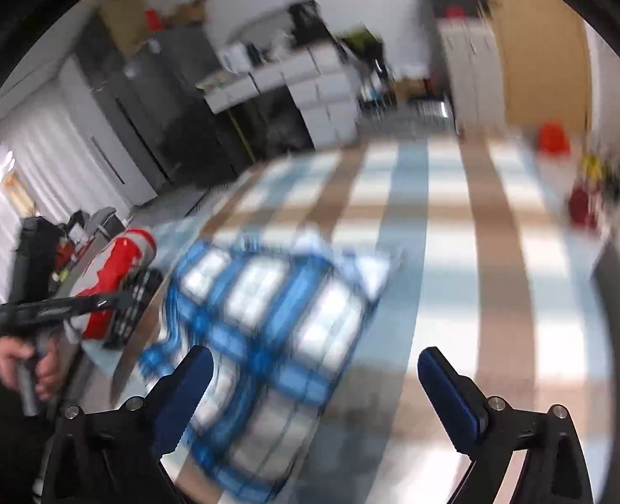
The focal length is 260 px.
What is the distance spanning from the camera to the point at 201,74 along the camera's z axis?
1389 millimetres

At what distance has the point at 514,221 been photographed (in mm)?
257

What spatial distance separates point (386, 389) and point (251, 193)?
1.603 feet

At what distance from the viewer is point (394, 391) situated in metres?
0.184

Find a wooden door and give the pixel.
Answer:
(543, 60)

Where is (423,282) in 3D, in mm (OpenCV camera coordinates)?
(119, 30, 252)

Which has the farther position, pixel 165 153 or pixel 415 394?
pixel 165 153

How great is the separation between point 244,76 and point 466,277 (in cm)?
152.0

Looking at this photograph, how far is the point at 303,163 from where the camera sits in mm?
579

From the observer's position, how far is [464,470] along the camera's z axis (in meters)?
0.114

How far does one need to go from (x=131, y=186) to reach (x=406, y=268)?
3.011m

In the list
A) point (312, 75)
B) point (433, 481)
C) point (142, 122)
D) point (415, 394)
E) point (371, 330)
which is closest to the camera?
point (433, 481)

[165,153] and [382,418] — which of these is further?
[165,153]

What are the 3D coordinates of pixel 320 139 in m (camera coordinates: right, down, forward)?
(0.059, -0.679, 1.455)

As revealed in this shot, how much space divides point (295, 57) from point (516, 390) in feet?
4.890

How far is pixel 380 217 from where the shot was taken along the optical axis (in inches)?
13.91

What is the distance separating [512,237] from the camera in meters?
0.243

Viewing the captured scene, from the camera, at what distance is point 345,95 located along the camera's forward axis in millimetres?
1194
